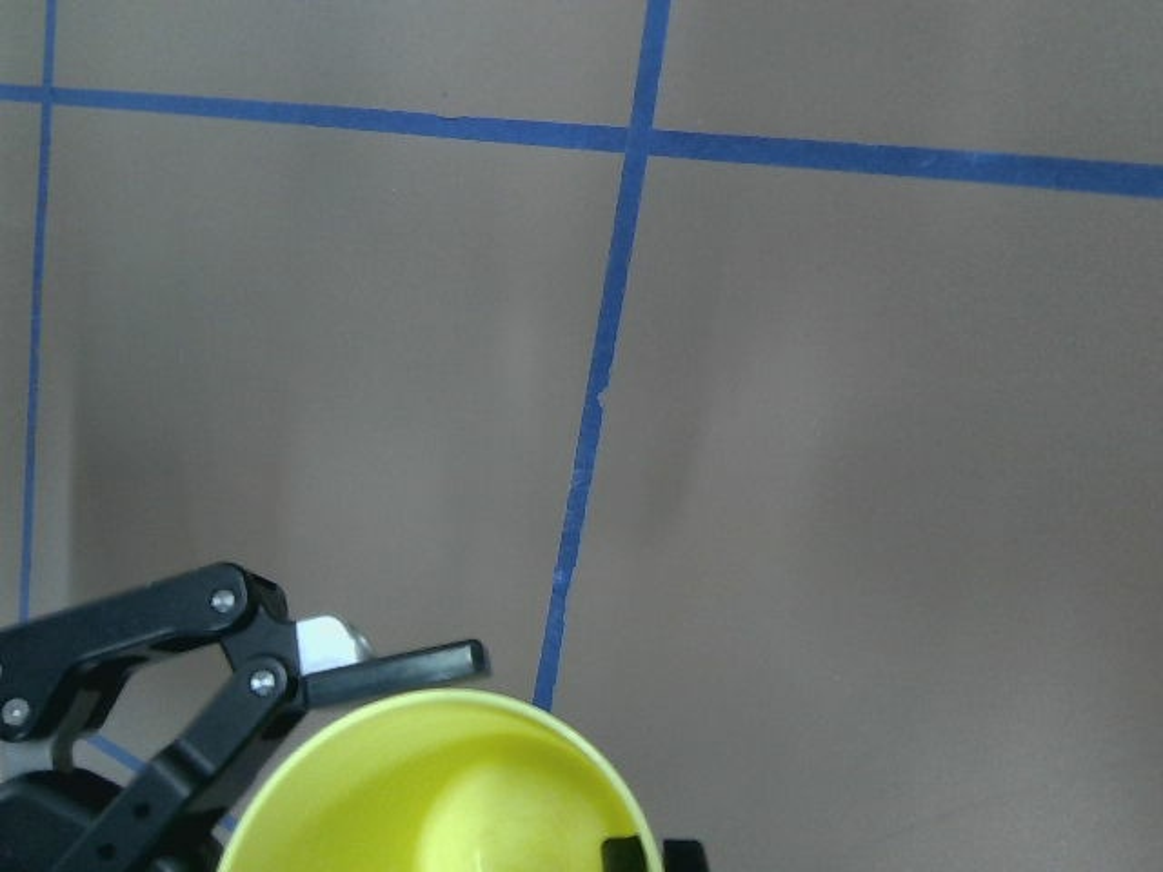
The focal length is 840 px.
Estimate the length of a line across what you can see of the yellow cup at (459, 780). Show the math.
Physical span: about 7.1 cm
Edges: (269, 780), (622, 780)
Apparent span = 622 - 269 = 353 px
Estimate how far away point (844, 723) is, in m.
0.320
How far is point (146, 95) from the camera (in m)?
0.466
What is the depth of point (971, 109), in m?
0.280
